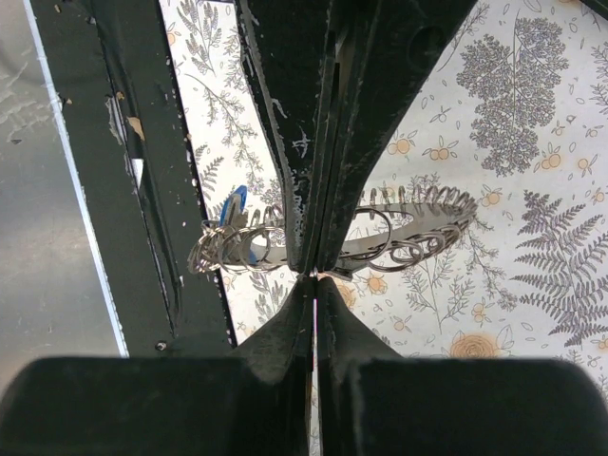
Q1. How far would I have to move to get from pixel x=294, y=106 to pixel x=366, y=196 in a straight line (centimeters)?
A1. 29.8

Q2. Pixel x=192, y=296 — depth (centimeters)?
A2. 42.8

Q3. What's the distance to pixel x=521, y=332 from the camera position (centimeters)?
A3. 38.5

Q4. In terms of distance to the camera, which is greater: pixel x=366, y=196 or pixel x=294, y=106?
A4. pixel x=366, y=196

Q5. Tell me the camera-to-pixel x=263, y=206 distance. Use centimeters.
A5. 40.0

